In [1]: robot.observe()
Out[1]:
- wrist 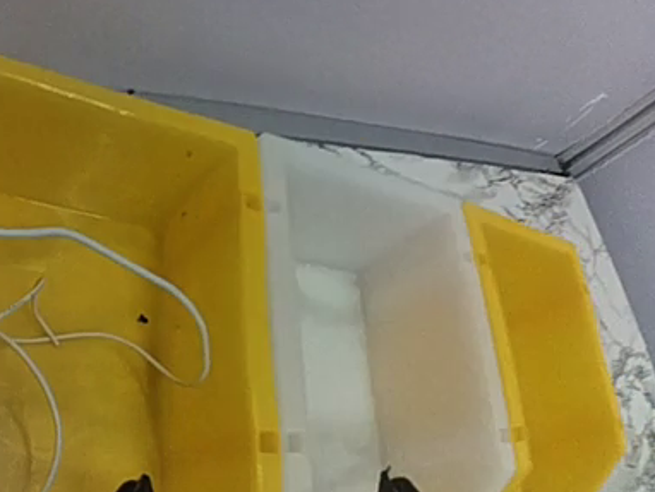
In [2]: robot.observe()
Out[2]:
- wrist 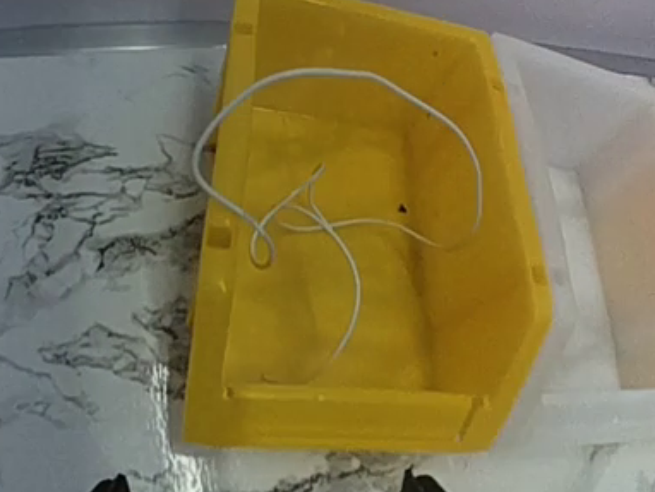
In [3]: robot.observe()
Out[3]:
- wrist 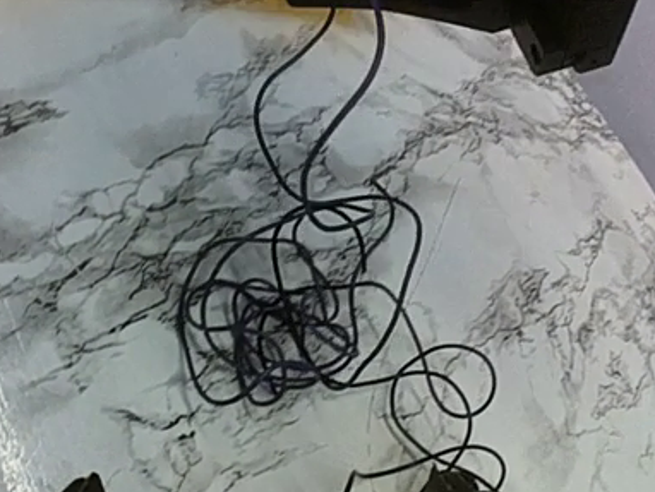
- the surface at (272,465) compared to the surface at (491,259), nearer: The surface at (272,465)
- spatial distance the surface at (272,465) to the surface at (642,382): 29.9 cm
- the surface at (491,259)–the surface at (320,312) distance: 13.5 cm
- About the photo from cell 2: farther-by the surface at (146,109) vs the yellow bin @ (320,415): 7.7 cm
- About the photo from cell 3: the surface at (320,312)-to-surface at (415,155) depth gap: 9.7 cm
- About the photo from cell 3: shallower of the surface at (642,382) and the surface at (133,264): The surface at (133,264)
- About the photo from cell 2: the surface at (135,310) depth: 22.8 cm
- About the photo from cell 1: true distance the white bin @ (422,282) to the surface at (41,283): 18.3 cm
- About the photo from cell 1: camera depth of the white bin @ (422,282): 29.5 cm
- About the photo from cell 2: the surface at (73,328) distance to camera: 21.6 cm
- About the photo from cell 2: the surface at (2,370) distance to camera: 19.9 cm
